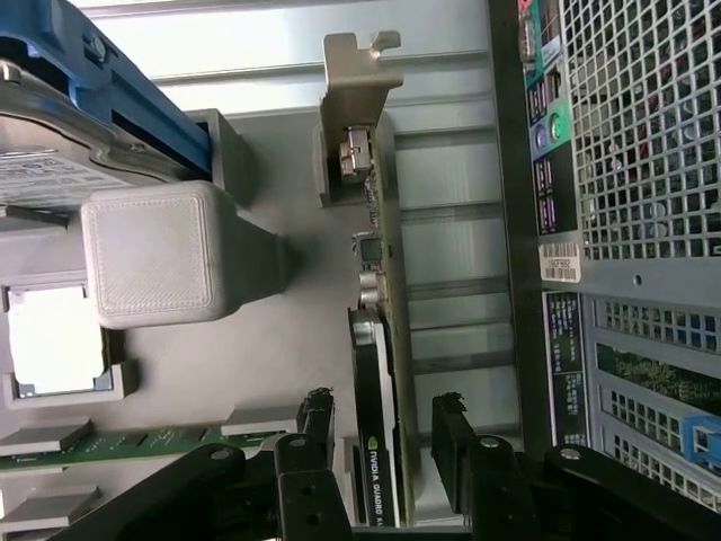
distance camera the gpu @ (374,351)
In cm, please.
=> 15.4
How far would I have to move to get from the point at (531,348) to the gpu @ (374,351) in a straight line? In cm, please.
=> 10.5
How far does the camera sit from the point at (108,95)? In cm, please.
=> 10.9
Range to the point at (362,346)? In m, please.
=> 0.155
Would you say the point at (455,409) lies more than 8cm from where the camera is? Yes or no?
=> yes
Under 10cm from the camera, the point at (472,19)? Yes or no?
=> no
